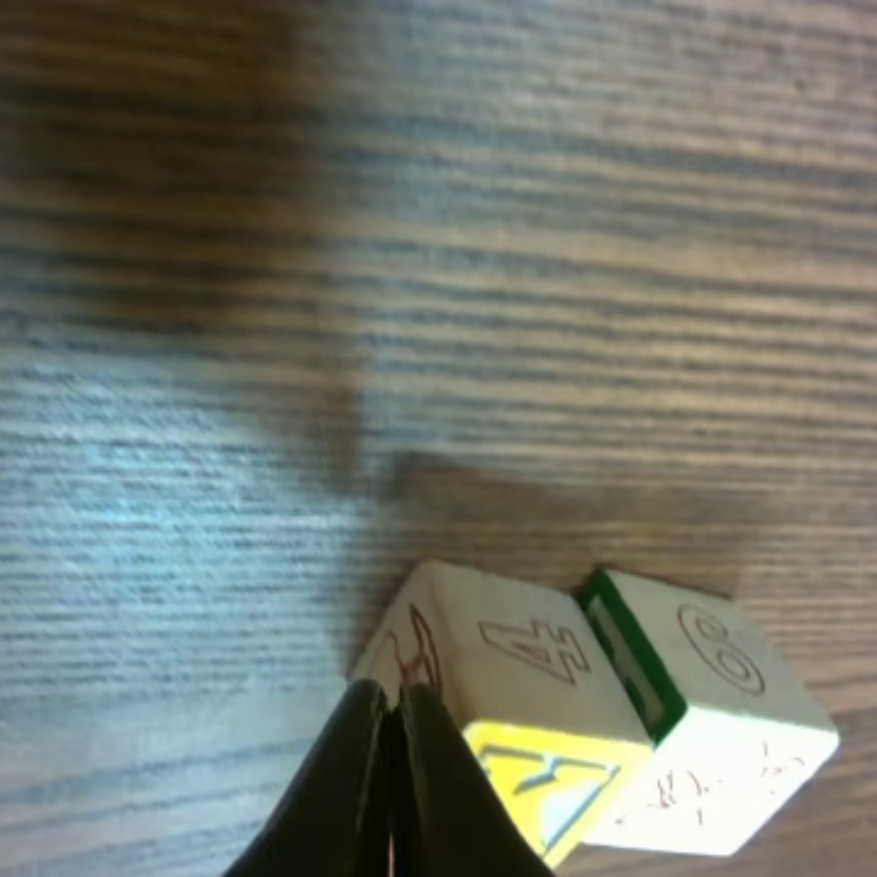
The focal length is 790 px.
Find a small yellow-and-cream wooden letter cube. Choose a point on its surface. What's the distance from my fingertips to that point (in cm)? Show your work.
Where the fingertips would meet: pixel (386, 725), depth ~ 9.5 cm
Small yellow-and-cream wooden letter cube: pixel (483, 634), depth ~ 11.0 cm
Ahead = object depth - fingertip depth = 11.0 - 9.5 = 1.5 cm
Right of the fingertips ~ 1.4 cm
Down from the fingertips ~ -0.7 cm
Total distance = sqrt(ahead**2 + right**2 + down**2) = sqrt(1.5**2 + 1.4**2 + (-0.7)**2) = 2.2 cm
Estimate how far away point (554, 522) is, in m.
0.122
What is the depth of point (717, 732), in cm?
10.6
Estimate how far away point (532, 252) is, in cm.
9.8
